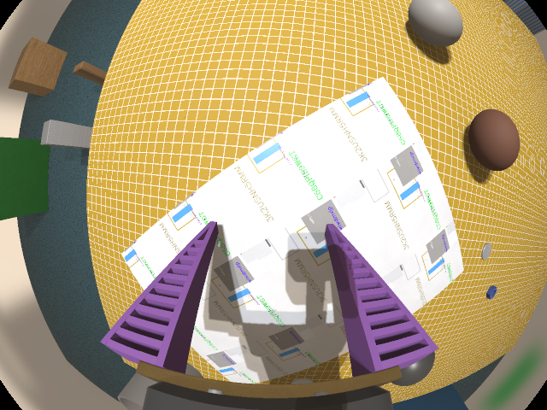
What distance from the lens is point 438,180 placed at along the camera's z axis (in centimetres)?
13.3

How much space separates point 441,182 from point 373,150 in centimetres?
7.5

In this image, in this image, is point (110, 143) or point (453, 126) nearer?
point (453, 126)

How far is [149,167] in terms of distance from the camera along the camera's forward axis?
15.0cm

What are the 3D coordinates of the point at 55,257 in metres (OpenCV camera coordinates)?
(-2.542, 0.612, 1.292)

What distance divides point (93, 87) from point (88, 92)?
8.0 centimetres

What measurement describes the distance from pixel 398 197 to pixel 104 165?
27.5 centimetres

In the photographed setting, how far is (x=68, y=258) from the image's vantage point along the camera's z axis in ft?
4.104

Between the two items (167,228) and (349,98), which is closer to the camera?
(349,98)

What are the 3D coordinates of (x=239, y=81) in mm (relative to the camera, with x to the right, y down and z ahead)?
(-26, -97, 136)

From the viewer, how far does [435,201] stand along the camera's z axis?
135 millimetres

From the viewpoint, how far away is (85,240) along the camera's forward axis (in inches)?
46.66

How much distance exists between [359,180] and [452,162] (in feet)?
0.333

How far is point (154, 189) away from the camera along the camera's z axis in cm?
15.2

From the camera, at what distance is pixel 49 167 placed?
1.156 meters

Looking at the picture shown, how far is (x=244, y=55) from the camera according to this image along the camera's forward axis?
0.133m
